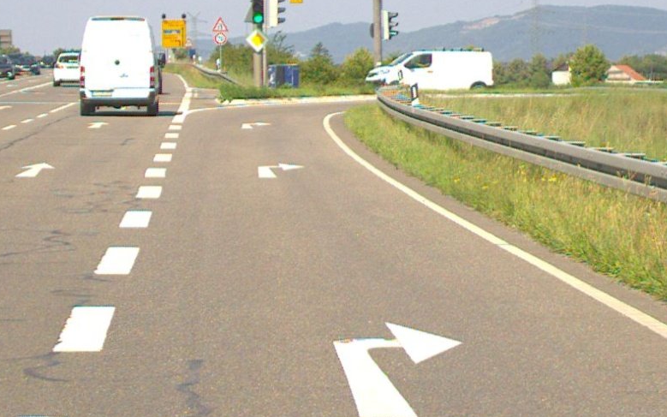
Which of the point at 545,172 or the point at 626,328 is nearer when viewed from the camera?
the point at 626,328

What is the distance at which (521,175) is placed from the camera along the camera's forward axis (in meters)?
32.3

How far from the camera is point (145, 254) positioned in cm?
2382

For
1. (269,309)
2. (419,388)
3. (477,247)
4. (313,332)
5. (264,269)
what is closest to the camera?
(419,388)

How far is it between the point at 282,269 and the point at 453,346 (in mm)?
6024

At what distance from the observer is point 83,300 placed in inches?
757

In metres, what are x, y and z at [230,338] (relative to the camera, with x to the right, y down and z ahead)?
(-0.58, 0.73, 16.66)

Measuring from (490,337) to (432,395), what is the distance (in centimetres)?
295

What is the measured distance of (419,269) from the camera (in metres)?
22.3

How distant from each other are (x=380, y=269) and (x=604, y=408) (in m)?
8.90

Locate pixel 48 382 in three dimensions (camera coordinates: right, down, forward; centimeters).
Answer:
(-139, 84, 1440)

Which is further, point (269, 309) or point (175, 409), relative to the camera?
point (269, 309)

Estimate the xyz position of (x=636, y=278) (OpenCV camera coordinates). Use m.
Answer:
(2.20, 0.51, 21.23)

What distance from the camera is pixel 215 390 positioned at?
45.6ft

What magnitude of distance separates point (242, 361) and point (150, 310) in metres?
3.28

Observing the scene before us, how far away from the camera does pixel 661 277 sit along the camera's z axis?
20.3m

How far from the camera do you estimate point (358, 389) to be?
46.2 ft

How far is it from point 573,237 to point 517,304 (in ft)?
19.3

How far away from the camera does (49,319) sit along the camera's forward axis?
58.4ft

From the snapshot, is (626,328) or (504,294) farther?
(504,294)

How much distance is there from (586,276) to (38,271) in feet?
13.3

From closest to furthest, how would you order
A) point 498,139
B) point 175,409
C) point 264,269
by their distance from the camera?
1. point 175,409
2. point 264,269
3. point 498,139

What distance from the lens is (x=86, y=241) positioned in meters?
25.2
